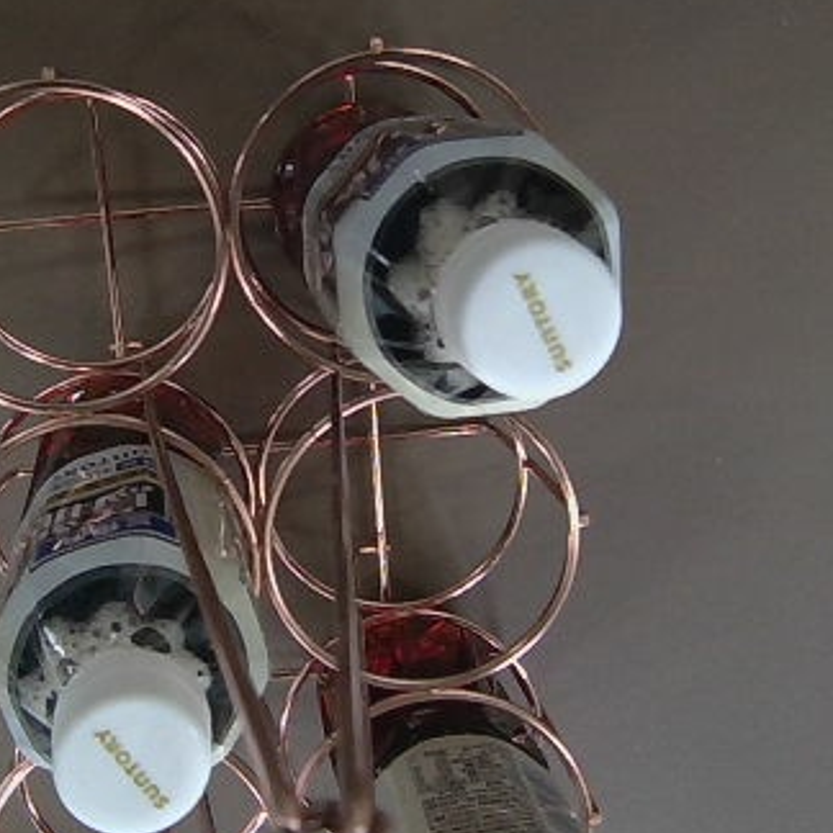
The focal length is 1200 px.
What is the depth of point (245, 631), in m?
0.302
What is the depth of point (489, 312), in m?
0.236
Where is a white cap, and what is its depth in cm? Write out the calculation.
Pixel: (528, 307)
Endpoints: (453, 254), (603, 366)
Size in the image = √((603 − 453)² + (366 − 254)²) = 187 px
Real size ≈ 3.8 cm
Distance from the camera = focal length × real size / size in the image = 1200 × 3.8 / 187 = 24.4 cm
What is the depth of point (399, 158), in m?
0.275
